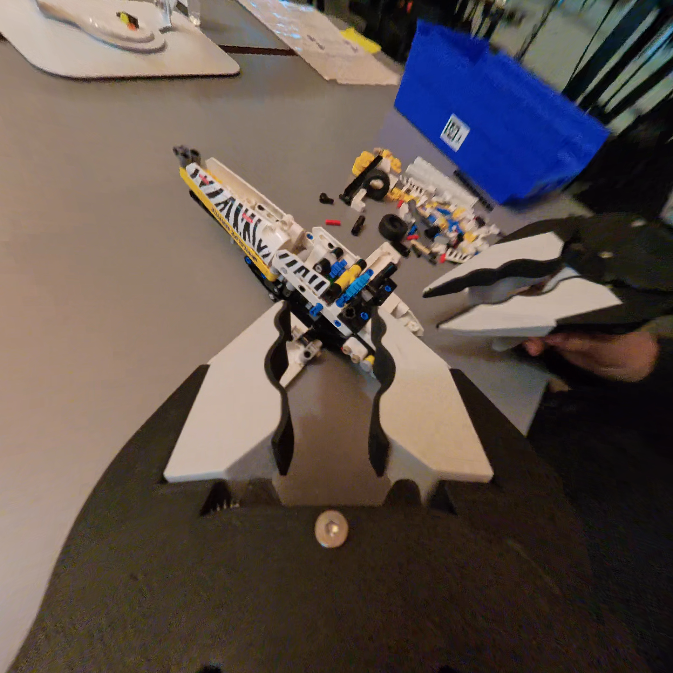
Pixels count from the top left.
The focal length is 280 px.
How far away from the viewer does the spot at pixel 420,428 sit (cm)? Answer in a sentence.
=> I'd say 7.3 cm.
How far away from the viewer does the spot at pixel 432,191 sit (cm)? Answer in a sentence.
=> I'd say 37.6 cm.
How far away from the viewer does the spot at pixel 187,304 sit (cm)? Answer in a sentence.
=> I'd say 19.8 cm.
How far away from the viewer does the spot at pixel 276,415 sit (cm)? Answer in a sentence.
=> I'd say 7.6 cm.
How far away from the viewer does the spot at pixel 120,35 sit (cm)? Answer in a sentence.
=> I'd say 31.0 cm.
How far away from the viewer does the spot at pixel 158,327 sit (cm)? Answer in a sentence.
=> I'd say 18.4 cm.
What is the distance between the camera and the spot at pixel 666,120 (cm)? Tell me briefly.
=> Depth: 142.9 cm.
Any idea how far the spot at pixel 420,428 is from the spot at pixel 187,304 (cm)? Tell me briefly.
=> Somewhere around 18.3 cm.
